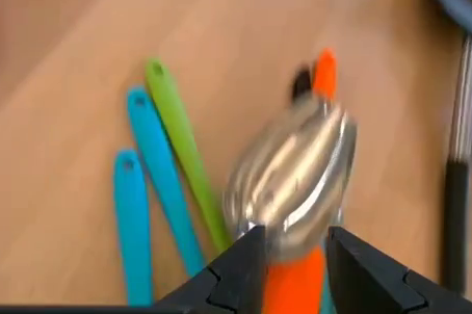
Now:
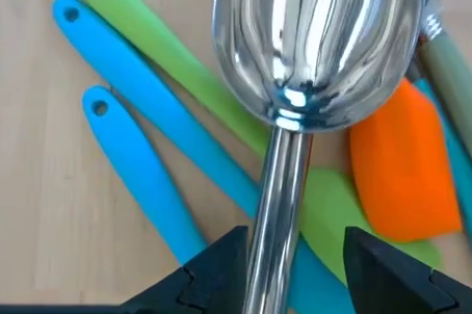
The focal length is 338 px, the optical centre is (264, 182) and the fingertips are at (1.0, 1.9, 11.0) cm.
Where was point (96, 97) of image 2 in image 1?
[129, 156]
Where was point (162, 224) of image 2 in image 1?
[131, 264]
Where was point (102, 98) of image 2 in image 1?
[133, 159]
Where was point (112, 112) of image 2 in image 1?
[135, 171]
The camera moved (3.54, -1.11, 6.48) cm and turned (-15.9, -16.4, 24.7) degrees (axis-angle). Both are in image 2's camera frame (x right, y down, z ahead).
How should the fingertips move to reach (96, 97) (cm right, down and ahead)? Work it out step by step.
In image 1: (129, 156)
Lens distortion: small
With the camera's turn undone = (129, 156) rotated by (15.9, 16.4, -24.7) degrees = (209, 103)
Parallax in x = 209 - 96 = 113 px
Pixels from centre = 209 - 264 = -55 px
Depth = (focal length · move right - pixels from centre · move ahead) / parallax = (338 · 3.54 - (-55) · 6.48) / 113 = (1196.52 - (-356.4)) / 113 = 1552.92 / 113 = 13.7 cm
Right of the camera = (x - centre x) · depth / focal length = (96 - 264) · 13.7 / 338 = -6.8 cm
Down from the camera = (y - centre y) · depth / focal length = (97 - 182) · 13.7 / 338 = -3.4 cm
Offset = (right, down, depth) - fingertips = (-6.8, -3.4, 13.7) - (1.0, 1.9, 11.0) = (-7.8, -5.3, 2.7) cm
Would closing now pinch that exact spot? no
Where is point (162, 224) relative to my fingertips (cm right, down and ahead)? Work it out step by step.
In image 1: (131, 264)
Lens distortion: small
With the camera's turn undone = (131, 264) rotated by (15.9, 16.4, -24.7) degrees = (257, 193)
Parallax in x = 257 - 162 = 95 px
Pixels from centre = 257 - 264 = -7 px
Depth = (focal length · move right - pixels from centre · move ahead) / parallax = (338 · 3.54 - (-7) · 6.48) / 95 = (1196.52 - (-45.36)) / 95 = 1241.88 / 95 = 13.1 cm
Right of the camera = (x - centre x) · depth / focal length = (162 - 264) · 13.1 / 338 = -4.0 cm
Down from the camera = (y - centre y) · depth / focal length = (224 - 182) · 13.1 / 338 = 1.6 cm
Offset = (right, down, depth) - fingertips = (-4.0, 1.6, 13.1) - (1.0, 1.9, 11.0) = (-5.0, -0.3, 2.1) cm
Would closing now pinch that exact spot? no
